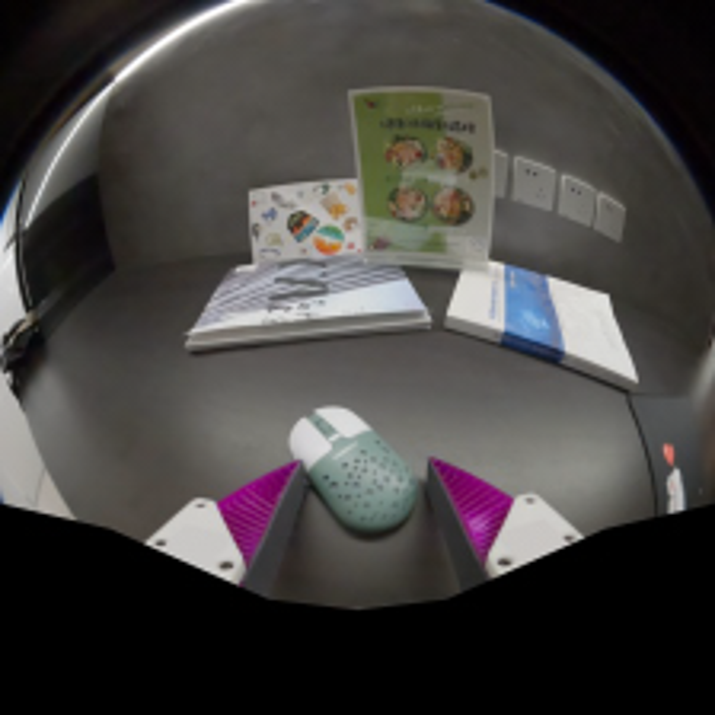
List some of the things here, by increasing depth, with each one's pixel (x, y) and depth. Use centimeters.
- green computer mouse: [359, 477], 16.4 cm
- white and blue book: [515, 308], 32.6 cm
- green menu sign: [426, 164], 33.1 cm
- white wall socket: [534, 183], 34.6 cm
- striped magazine: [343, 295], 36.8 cm

